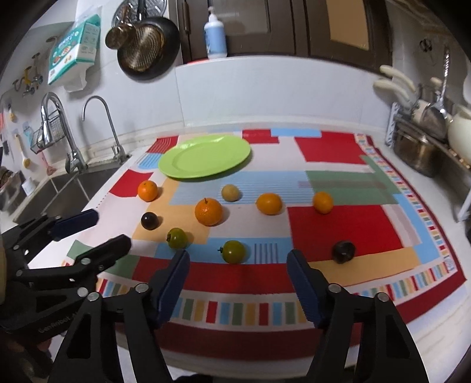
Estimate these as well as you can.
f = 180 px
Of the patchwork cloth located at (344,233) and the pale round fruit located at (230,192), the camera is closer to the patchwork cloth.
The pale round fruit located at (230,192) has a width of 3.1 centimetres.
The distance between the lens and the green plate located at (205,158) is 41.3 centimetres.
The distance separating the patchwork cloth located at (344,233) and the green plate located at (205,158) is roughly 33.2 centimetres.
